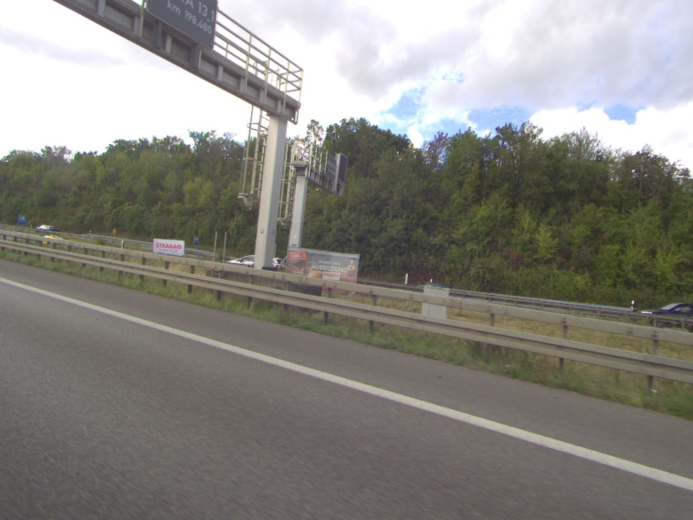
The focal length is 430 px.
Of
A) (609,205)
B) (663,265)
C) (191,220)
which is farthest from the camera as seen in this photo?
(191,220)

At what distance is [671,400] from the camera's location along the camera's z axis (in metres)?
6.12

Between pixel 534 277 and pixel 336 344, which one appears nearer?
pixel 336 344

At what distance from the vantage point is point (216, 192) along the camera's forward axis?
78.2 m

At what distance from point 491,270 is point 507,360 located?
45.2 m

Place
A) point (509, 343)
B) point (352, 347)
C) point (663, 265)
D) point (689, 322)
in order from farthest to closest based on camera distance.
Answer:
point (663, 265) > point (689, 322) > point (352, 347) > point (509, 343)

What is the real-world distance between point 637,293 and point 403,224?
1140 inches

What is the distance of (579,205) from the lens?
62.9 meters

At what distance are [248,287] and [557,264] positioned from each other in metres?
50.7

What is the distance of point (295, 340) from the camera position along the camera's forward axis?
329 inches

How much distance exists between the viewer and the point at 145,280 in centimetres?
1578

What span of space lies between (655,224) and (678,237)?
174 inches

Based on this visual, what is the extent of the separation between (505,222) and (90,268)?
170ft

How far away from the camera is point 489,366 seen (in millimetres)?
7540

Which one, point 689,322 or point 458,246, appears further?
point 458,246

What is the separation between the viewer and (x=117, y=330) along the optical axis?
7.31 metres

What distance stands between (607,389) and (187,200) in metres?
78.6

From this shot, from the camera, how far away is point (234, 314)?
10925 millimetres

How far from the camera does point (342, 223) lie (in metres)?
61.2

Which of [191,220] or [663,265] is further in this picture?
[191,220]

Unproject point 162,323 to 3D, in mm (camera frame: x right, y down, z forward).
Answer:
(-3585, 1195, 8576)

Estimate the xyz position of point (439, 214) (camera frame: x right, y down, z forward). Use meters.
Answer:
(13.40, -6.31, 60.65)

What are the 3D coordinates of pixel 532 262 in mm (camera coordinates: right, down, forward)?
(23667, 319, 52952)
